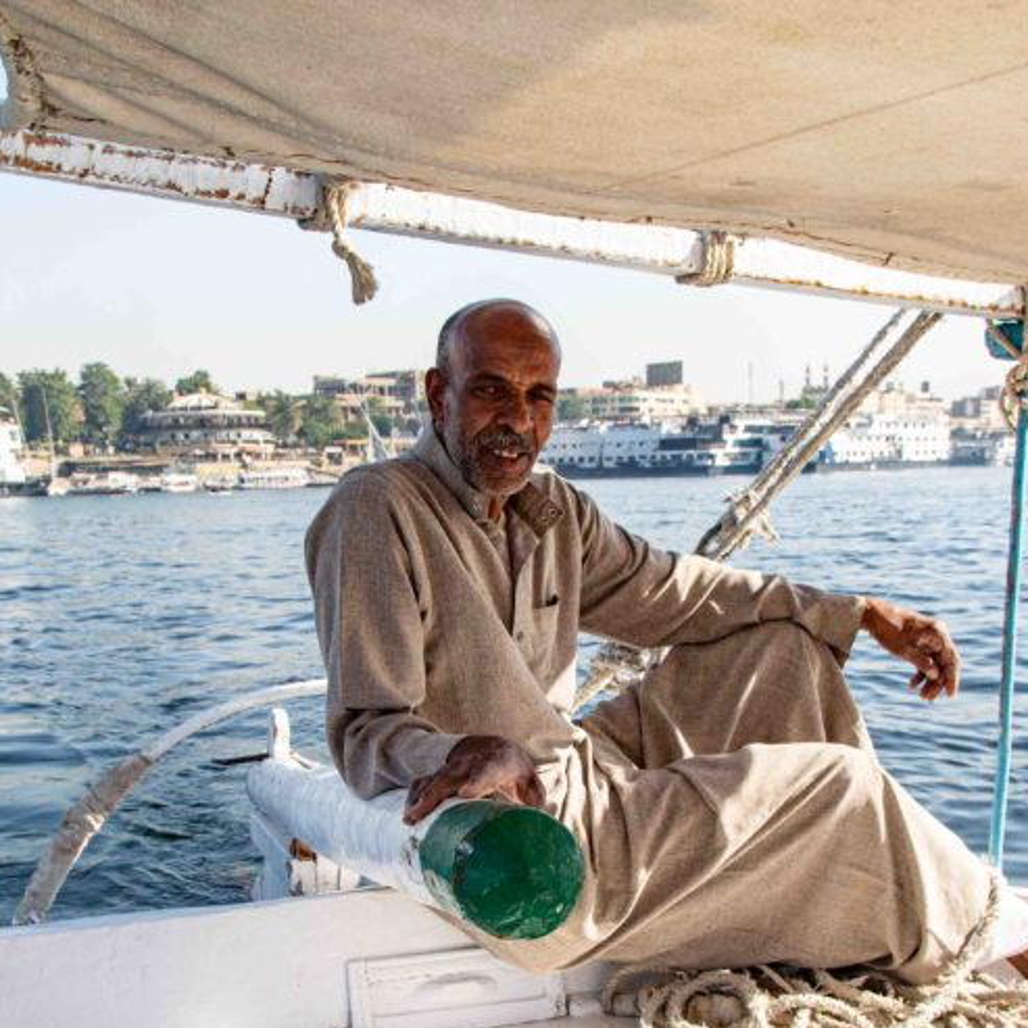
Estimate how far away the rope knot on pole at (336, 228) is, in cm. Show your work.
Endpoints: (326, 177), (359, 306)
True span ≈ 21.0 cm
Span in pixels = √((359 − 326)² + (306 − 177)²) = 133 px
Focal length ≈ 1400 px
Distance = focal length × true span ÷ span in pixels = 1400 × 21.0 ÷ 133 = 221.1 cm
